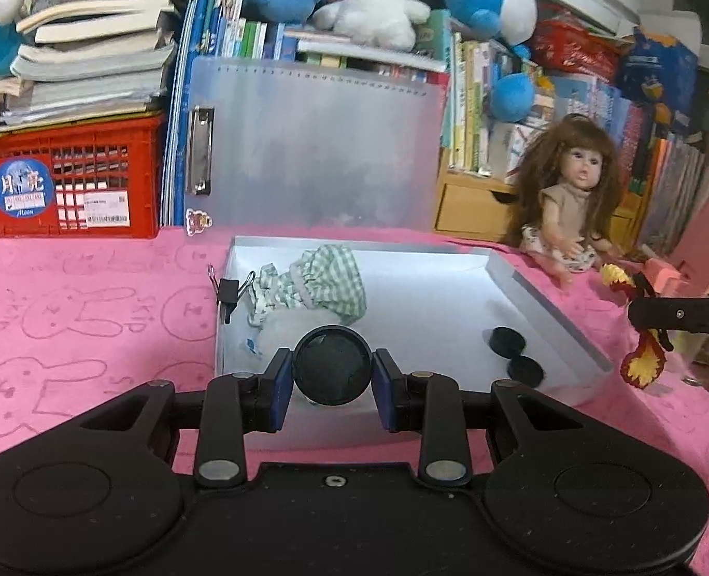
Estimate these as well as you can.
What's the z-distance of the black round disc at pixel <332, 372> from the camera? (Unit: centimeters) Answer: The black round disc at pixel <332, 372> sits about 13.6 centimeters away.
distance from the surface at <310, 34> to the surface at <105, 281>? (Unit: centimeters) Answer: It's about 37.0 centimeters.
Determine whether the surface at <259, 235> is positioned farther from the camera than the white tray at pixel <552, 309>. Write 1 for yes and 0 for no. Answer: 1
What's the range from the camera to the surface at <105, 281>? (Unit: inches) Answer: Roughly 12.3 inches.
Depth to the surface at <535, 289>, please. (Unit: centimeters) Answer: 36.9 centimeters.
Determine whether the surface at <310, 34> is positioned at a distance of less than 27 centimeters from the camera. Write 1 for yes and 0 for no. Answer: 0
